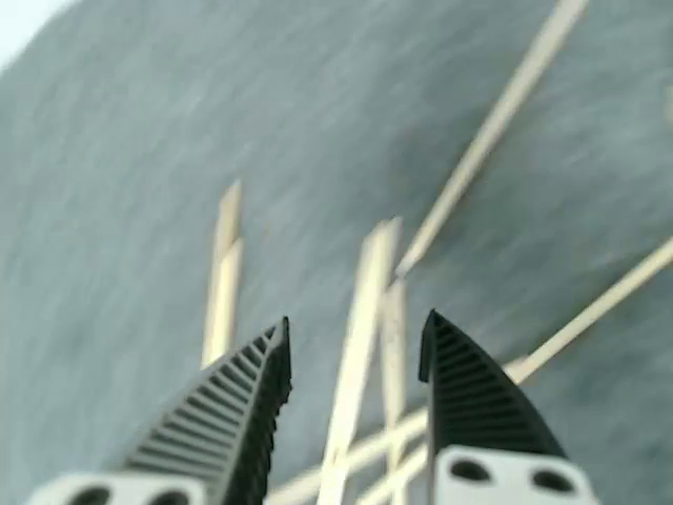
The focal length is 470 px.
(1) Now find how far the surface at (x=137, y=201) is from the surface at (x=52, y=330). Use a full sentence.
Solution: distance from the surface at (x=52, y=330) to the surface at (x=137, y=201) is roughly 9.6 cm
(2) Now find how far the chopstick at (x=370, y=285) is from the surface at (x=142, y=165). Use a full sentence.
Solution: distance from the surface at (x=142, y=165) to the chopstick at (x=370, y=285) is roughly 16.1 cm
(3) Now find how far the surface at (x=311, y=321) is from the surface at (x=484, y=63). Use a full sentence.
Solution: distance from the surface at (x=484, y=63) to the surface at (x=311, y=321) is roughly 15.8 cm
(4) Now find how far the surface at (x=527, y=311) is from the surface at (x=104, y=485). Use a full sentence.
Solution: distance from the surface at (x=104, y=485) to the surface at (x=527, y=311) is roughly 19.2 cm
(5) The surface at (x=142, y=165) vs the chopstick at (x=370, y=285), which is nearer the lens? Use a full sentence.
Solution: When the surface at (x=142, y=165) and the chopstick at (x=370, y=285) are compared by distance to the camera, the closer is the chopstick at (x=370, y=285).
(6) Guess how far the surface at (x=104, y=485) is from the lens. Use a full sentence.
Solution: The surface at (x=104, y=485) has a depth from the camera of 7.1 cm.
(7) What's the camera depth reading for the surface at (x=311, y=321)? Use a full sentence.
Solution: Relative to the camera, the surface at (x=311, y=321) sits at a depth of 24.8 cm.
